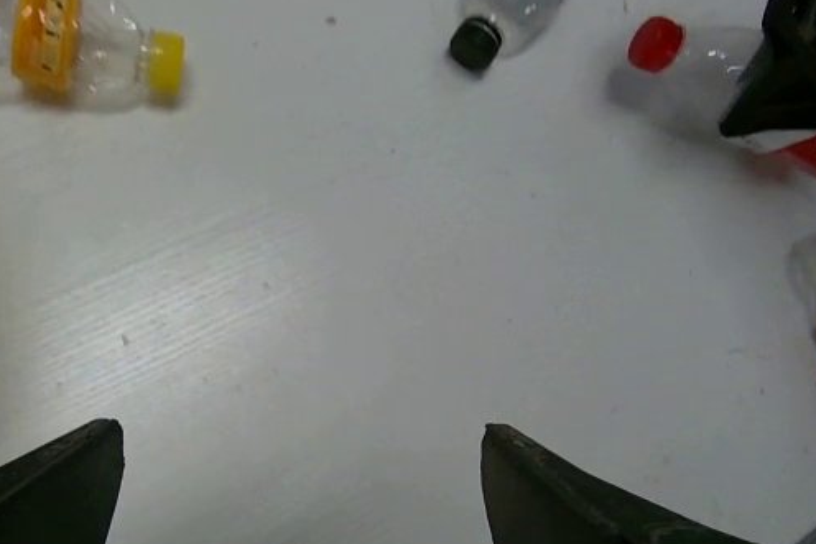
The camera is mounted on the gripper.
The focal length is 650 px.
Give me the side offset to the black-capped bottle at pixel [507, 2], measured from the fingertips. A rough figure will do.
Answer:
12 centimeters to the right
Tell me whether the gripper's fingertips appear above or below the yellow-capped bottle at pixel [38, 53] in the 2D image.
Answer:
below
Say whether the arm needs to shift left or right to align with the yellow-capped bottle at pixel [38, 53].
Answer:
left
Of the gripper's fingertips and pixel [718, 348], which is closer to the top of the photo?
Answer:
pixel [718, 348]
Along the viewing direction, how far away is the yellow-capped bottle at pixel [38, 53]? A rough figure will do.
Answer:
34 centimeters
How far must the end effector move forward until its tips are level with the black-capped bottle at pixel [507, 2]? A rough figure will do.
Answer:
37 centimeters
